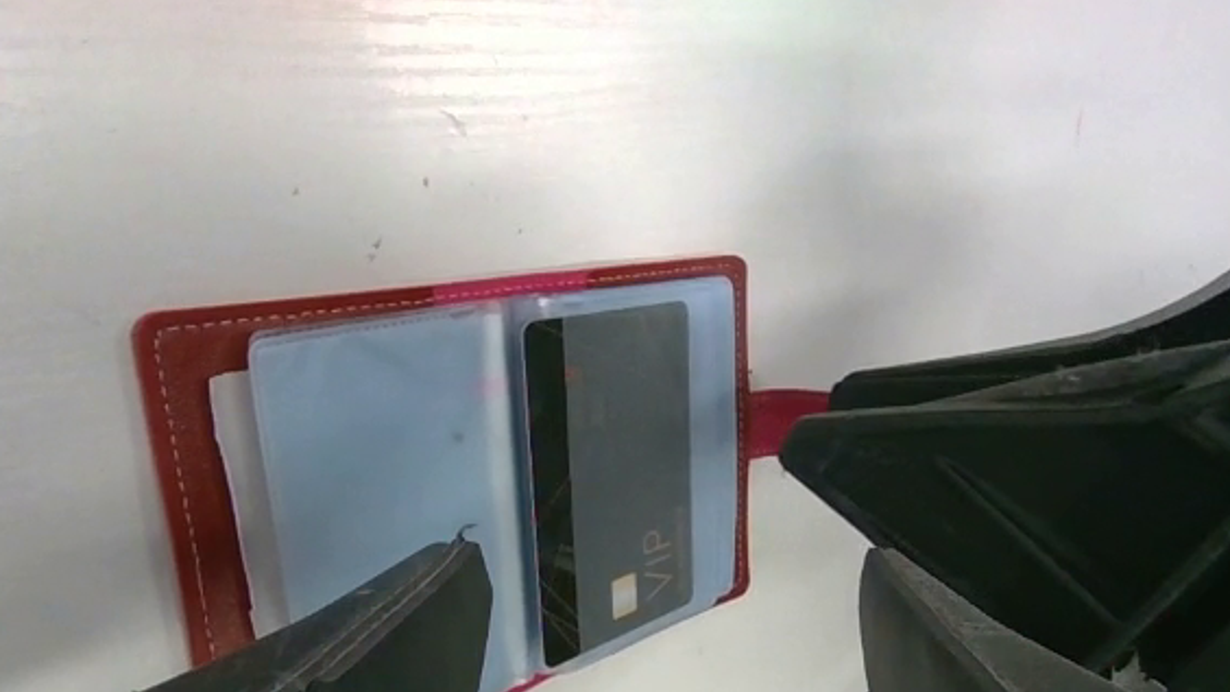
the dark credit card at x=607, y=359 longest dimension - 8.5 cm
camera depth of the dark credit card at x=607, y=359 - 23.3 cm
